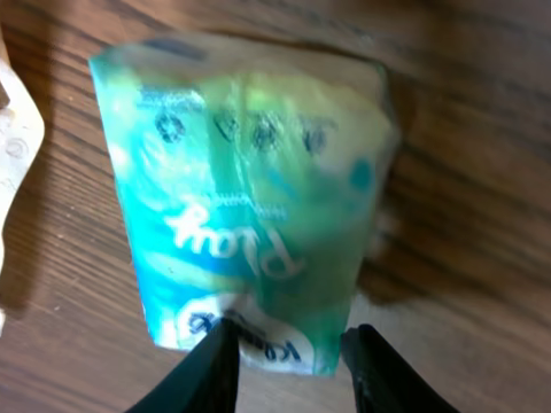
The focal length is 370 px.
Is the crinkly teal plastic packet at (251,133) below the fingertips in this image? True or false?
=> false
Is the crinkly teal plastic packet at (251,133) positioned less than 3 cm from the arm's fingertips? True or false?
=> false
